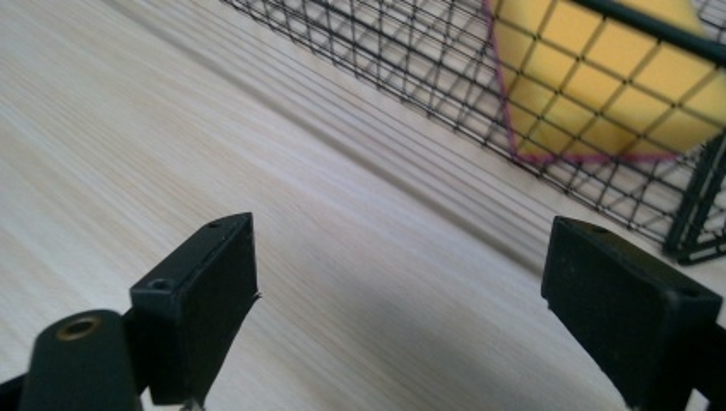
Seen from the camera, the point at 293,269 lies at a depth of 143 millimetres.
In the real scene, the point at 259,192 and the point at 285,279 are separated by 39 millimetres, point to point.
The camera sees the point at 305,129 at a depth of 166 millimetres.
